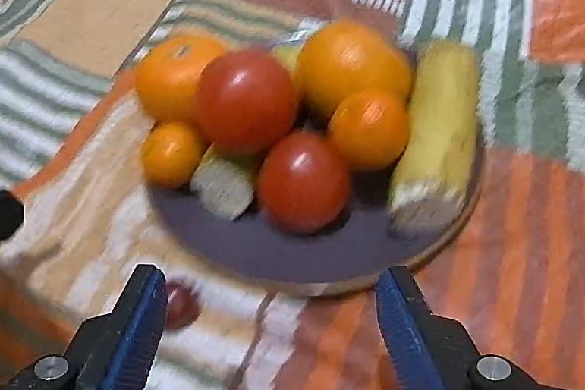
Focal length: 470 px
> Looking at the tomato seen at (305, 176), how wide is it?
44 mm
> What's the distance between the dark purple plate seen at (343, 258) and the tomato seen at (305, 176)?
42 mm
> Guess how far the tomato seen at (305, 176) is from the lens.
213 mm
